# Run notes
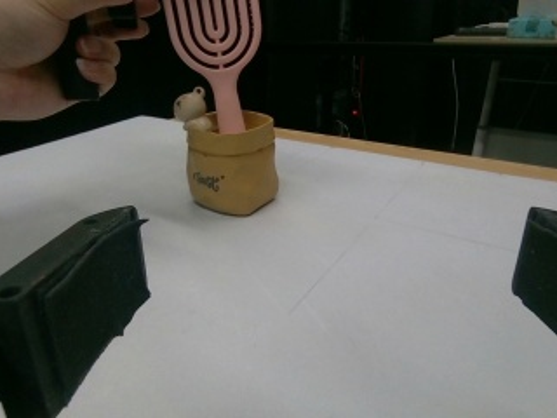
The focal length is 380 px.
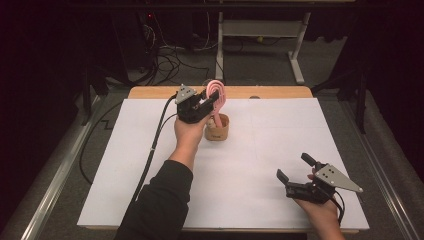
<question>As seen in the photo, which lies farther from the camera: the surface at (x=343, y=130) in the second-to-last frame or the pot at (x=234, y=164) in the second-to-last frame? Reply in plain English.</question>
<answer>I'd go with the surface at (x=343, y=130) in the second-to-last frame.</answer>
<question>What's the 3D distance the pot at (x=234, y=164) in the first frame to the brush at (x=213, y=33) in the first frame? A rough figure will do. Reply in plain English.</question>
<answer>About 103 mm apart.</answer>
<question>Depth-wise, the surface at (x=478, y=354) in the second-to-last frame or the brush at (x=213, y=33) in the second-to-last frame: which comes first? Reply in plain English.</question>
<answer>The surface at (x=478, y=354) in the second-to-last frame is closest.</answer>
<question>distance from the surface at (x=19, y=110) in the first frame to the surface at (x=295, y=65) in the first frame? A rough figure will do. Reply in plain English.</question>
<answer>About 1422 mm, straight-line.</answer>
